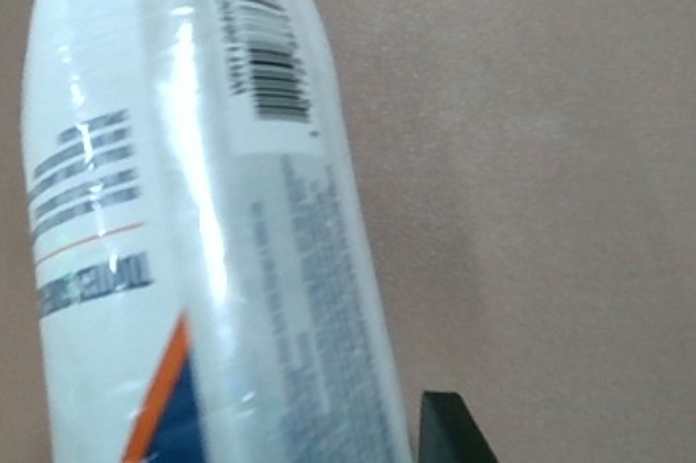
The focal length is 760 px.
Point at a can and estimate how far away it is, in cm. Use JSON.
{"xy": [200, 256], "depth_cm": 13.2}
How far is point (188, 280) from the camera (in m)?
0.13
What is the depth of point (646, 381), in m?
0.18
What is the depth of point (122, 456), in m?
0.12
